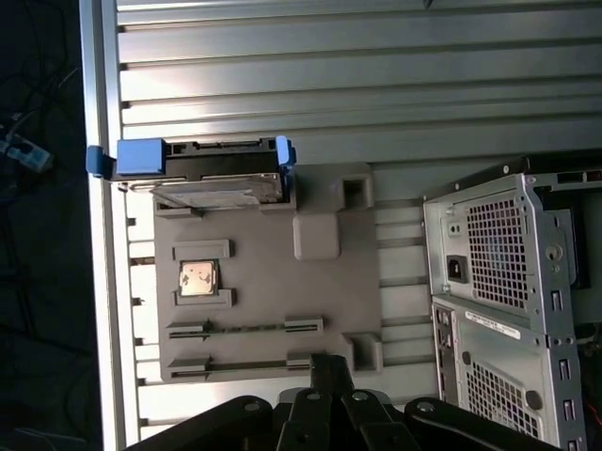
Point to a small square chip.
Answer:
(198, 279)

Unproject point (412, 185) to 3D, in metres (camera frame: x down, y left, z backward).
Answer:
(-0.046, -0.114, -0.380)

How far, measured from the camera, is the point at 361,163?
37.6 centimetres

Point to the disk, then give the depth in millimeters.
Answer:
(215, 193), 268 millimeters

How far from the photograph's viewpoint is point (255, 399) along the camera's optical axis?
0.359ft

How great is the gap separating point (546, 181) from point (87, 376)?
52.82 inches

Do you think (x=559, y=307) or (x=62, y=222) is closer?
(x=559, y=307)

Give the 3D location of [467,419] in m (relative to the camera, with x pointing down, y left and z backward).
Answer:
(0.051, -0.045, -0.100)

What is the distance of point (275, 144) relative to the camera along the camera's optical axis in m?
0.22

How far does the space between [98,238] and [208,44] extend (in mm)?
226

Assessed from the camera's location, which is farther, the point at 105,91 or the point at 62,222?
the point at 62,222

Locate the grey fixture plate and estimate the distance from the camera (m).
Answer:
(272, 301), 0.365 m

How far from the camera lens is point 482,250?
0.958 ft

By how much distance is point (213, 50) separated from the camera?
1.243 ft

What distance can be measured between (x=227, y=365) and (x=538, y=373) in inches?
10.37

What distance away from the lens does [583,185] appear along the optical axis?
0.697 feet

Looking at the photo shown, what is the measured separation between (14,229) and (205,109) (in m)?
1.13

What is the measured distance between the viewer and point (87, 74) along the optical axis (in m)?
0.37

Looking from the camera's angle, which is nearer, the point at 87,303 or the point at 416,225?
the point at 416,225

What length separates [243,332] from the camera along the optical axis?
351 millimetres
